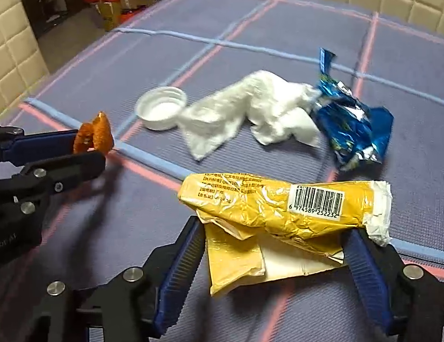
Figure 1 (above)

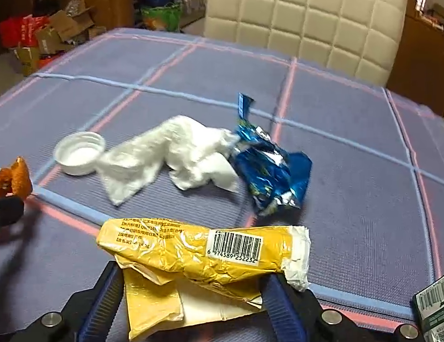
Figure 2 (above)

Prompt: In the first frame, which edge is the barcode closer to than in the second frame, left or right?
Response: right

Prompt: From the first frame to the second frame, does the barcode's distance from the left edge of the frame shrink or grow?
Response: shrink

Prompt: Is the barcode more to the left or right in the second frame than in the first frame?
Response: left

